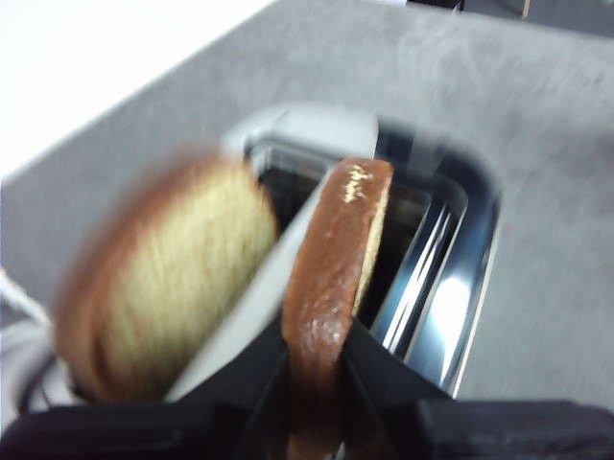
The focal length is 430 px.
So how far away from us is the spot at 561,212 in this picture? Approximately 442 millimeters
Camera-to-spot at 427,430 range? Approximately 53 millimeters
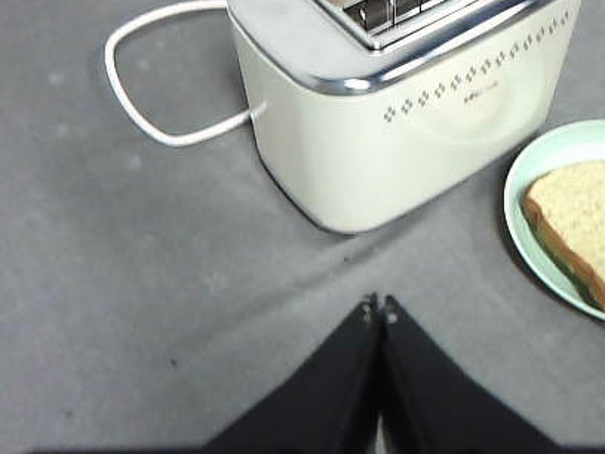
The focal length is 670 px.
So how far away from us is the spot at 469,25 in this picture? Approximately 410 millimeters
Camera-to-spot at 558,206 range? Approximately 513 millimeters
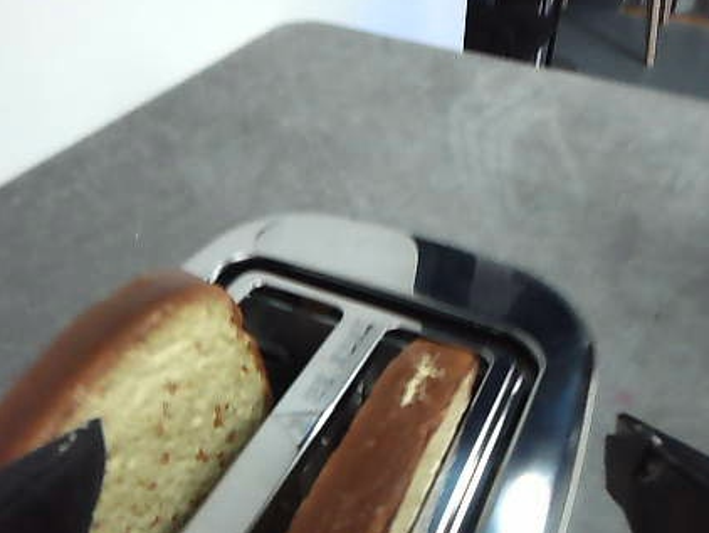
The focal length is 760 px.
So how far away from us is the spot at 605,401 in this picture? Approximately 474 millimeters
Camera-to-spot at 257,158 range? Approximately 714 millimeters
